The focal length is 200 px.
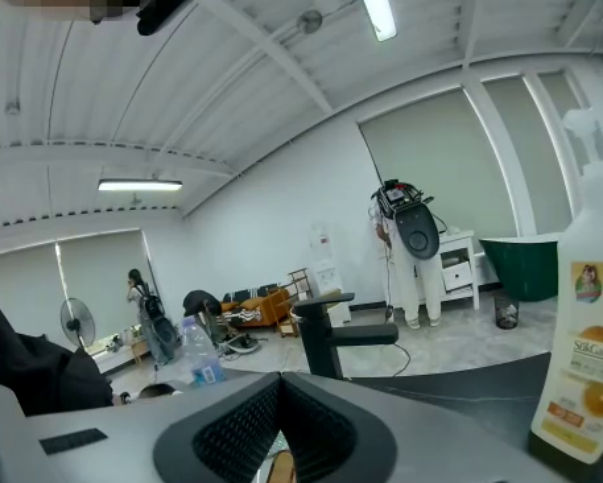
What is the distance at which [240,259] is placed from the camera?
3.473 meters

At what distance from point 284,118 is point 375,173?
1411 mm

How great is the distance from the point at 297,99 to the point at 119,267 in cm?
404.3

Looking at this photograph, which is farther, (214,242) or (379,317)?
(214,242)

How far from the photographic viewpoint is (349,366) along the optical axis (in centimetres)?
145.0

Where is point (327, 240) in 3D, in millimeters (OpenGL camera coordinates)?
(333, 11, -2526)

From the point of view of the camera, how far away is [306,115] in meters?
2.622

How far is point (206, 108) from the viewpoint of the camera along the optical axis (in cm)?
191.3

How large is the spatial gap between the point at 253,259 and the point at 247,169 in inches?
60.92

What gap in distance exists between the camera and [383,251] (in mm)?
2091

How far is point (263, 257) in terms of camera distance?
10.688 feet

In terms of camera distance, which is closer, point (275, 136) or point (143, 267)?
point (275, 136)

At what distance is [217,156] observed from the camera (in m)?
2.895

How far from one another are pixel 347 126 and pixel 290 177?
106.8 cm

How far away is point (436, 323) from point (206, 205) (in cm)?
416.4

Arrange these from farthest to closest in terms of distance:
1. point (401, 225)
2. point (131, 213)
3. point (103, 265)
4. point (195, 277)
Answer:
point (195, 277)
point (131, 213)
point (103, 265)
point (401, 225)

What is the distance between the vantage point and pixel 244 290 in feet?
11.309

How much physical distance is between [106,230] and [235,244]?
8.213ft

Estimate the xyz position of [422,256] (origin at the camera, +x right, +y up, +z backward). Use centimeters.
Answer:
(95.1, -9.4, -144.8)

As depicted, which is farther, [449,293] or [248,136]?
[248,136]

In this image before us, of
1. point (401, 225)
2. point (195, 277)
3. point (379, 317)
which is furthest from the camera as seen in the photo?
point (195, 277)

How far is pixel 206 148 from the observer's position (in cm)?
259.6

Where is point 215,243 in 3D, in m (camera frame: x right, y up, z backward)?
(-1.692, -0.008, -3.736)
